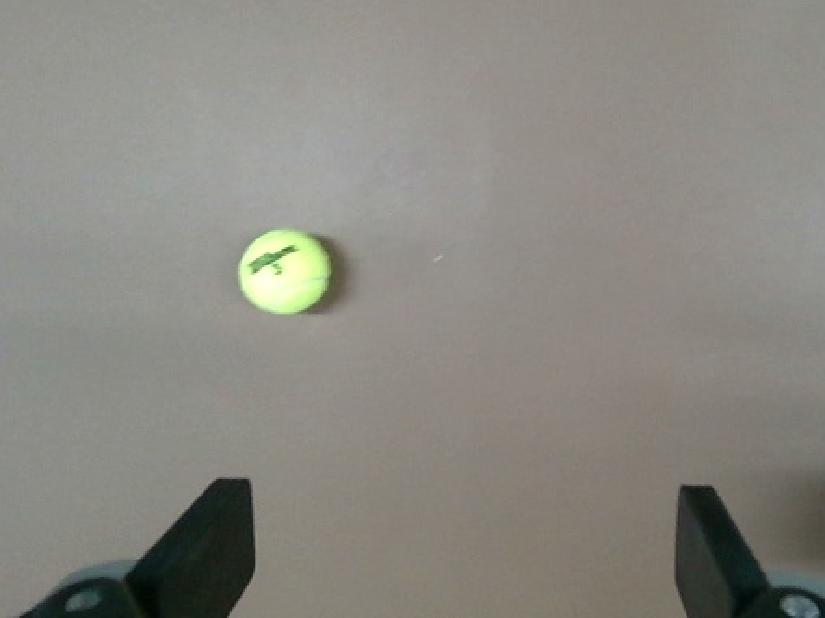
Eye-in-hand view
| the ball L/R of the fingertips | Left |
| wrist-cam vertical offset from the gripper's centerline to the ball | 0.6 inches up |
| end effector to the ball axial | 15.7 inches |
